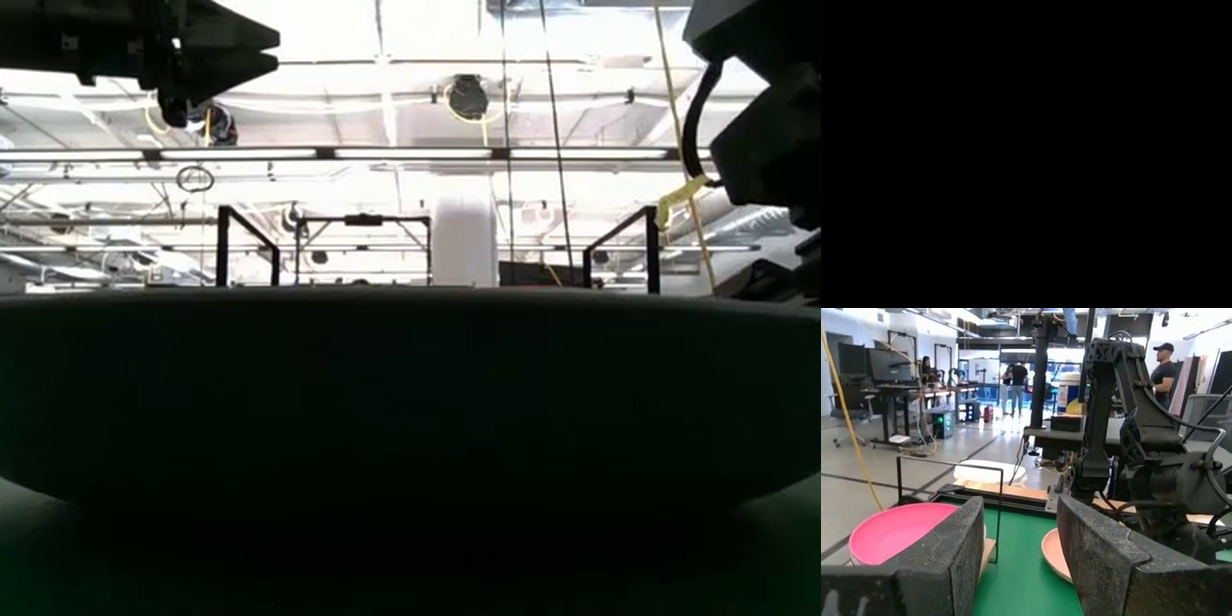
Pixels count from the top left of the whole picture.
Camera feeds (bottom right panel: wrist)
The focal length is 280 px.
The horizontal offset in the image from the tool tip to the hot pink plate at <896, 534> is 0.175 meters to the left.
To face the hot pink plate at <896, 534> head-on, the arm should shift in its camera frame down.
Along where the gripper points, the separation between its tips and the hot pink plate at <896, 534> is 0.288 meters.
